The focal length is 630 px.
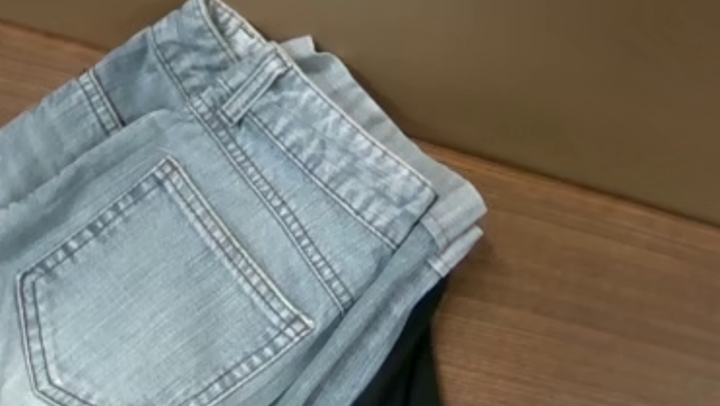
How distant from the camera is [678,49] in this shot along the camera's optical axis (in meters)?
0.312

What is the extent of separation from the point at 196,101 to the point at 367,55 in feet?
0.339

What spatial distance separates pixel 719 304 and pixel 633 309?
2.42 inches

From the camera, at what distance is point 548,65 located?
34.5 cm

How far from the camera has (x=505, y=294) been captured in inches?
16.54

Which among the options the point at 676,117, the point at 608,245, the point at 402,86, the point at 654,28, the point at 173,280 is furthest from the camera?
the point at 608,245

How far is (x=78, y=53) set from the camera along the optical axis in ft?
1.478

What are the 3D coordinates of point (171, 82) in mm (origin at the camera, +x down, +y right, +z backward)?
(-71, -111, -369)

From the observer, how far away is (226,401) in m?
0.315

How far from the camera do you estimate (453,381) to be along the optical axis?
0.394 meters

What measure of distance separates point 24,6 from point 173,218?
0.203 metres

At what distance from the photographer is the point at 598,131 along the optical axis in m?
0.391

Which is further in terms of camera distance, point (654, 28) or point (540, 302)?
point (540, 302)

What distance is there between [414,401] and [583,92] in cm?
19.9

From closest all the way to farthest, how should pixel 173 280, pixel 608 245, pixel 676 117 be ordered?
pixel 173 280
pixel 676 117
pixel 608 245

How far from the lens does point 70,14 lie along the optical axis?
16.42 inches

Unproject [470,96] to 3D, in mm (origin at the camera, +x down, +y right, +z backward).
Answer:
(-63, 65, -389)

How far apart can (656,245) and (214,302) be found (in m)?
0.306

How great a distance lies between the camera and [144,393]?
308mm

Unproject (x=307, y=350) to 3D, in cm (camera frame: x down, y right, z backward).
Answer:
(7.8, -2.8, -32.9)

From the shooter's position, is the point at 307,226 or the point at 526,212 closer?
the point at 307,226

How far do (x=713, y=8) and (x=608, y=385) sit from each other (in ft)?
0.766

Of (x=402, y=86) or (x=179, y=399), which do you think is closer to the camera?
(x=179, y=399)
